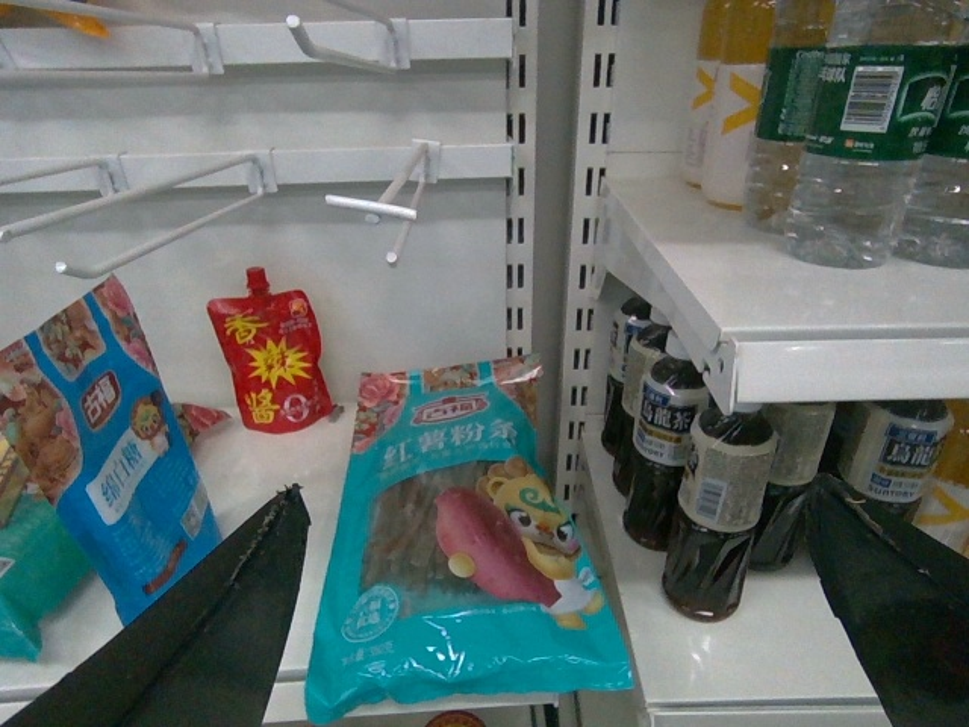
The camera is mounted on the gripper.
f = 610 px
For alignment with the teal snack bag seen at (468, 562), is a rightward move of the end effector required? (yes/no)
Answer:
no
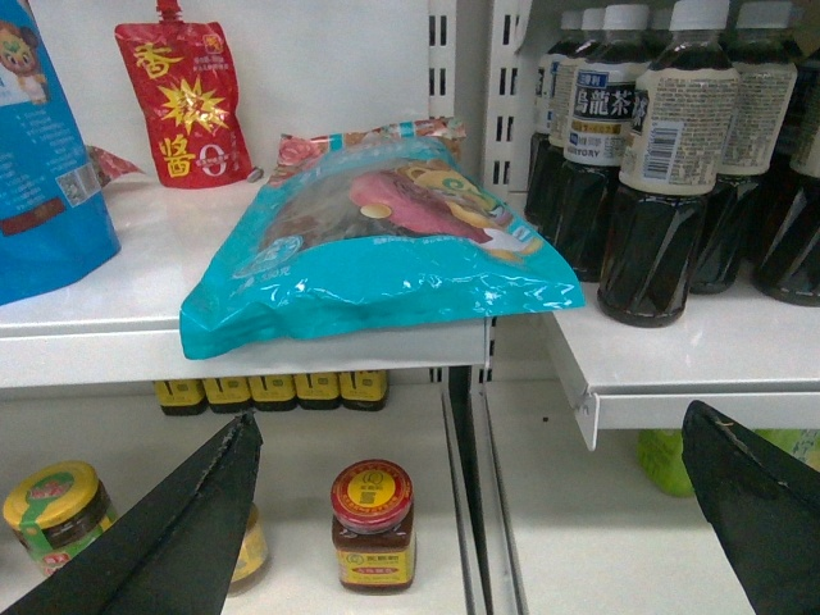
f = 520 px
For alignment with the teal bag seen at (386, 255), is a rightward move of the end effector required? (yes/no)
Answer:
no
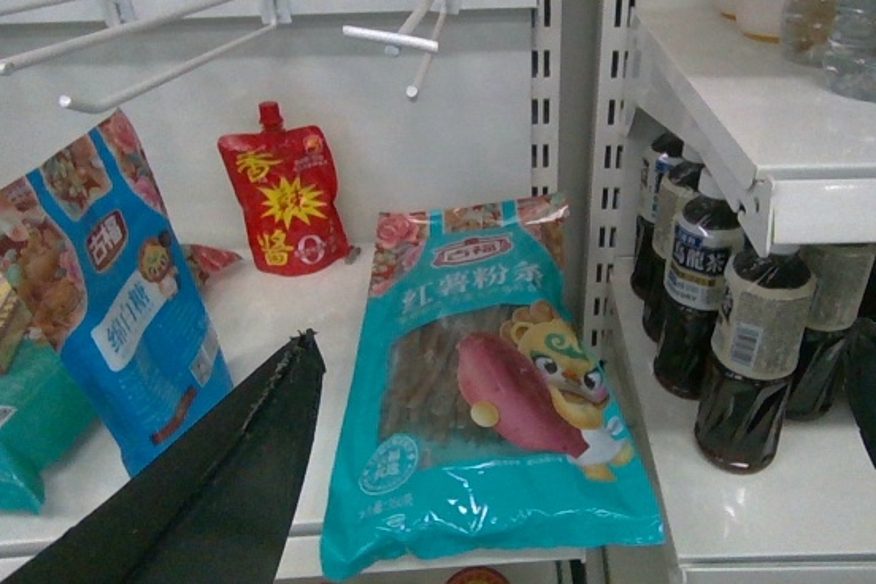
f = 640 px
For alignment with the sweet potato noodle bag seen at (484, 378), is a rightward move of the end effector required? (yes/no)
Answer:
no
